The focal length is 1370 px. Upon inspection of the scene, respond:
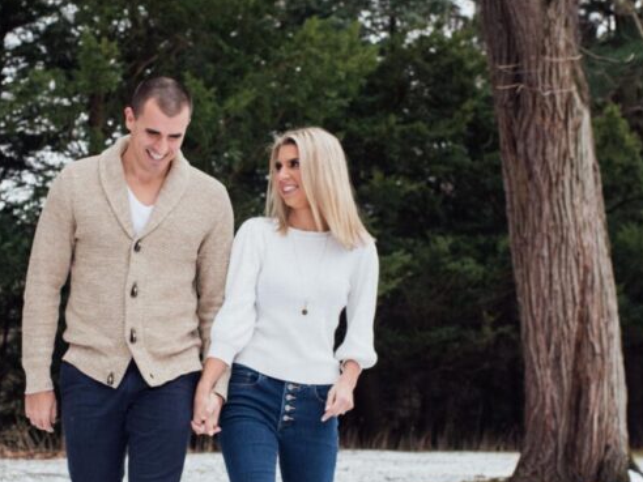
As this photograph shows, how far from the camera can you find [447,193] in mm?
22513

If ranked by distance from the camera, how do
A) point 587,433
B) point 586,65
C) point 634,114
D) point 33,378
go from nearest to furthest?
point 33,378 < point 587,433 < point 586,65 < point 634,114

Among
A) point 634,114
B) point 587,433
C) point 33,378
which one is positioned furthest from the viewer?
point 634,114

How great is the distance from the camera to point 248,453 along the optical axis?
387 cm

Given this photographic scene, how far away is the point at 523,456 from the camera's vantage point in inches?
417

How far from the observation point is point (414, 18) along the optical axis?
895 inches

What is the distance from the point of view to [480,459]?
1458 centimetres

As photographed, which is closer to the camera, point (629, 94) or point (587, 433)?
point (587, 433)

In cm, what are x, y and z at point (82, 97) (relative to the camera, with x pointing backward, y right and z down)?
(-1753, -305, -185)

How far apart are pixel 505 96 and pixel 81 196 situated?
6.97 meters

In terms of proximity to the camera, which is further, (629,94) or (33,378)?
(629,94)

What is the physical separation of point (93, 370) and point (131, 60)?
15.1 m

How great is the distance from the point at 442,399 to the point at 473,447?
4.39 metres

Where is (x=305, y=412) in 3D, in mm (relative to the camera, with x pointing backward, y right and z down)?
(-3946, -47, 492)

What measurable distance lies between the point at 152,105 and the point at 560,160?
689 centimetres

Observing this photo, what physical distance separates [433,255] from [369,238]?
16.2 metres

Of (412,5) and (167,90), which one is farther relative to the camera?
(412,5)

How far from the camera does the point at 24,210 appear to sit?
720 inches

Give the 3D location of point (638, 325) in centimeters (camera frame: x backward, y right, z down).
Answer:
(-2205, 491, 134)

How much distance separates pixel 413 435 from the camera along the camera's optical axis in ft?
69.7

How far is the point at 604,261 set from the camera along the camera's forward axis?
34.4ft

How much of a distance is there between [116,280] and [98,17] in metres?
14.2

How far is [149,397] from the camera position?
12.7 feet
